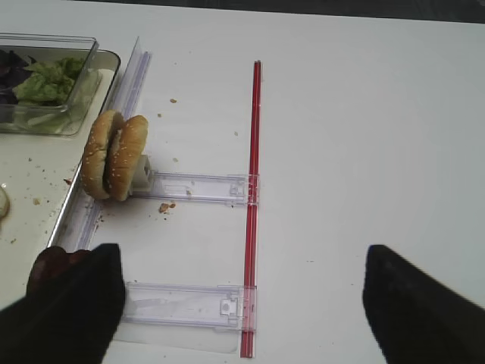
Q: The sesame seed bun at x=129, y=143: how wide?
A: Approximately 0.028 meters.
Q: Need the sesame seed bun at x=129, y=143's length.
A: Approximately 0.081 meters.
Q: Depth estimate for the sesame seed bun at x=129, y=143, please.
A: Approximately 0.341 meters.
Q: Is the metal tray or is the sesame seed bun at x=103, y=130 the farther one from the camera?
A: The metal tray.
